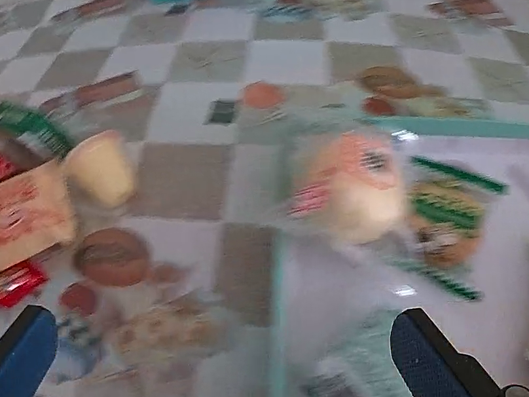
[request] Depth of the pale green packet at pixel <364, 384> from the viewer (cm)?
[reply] Close to 15.1 centimeters.
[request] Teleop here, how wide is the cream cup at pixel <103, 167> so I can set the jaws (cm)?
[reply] Probably around 4.1 centimeters.
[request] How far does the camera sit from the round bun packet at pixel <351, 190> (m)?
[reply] Depth: 0.175 meters.
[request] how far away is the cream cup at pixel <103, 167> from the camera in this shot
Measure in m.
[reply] About 0.241 meters.
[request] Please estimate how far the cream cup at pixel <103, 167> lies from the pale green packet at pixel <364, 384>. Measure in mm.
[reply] Around 189 millimeters, point to point.
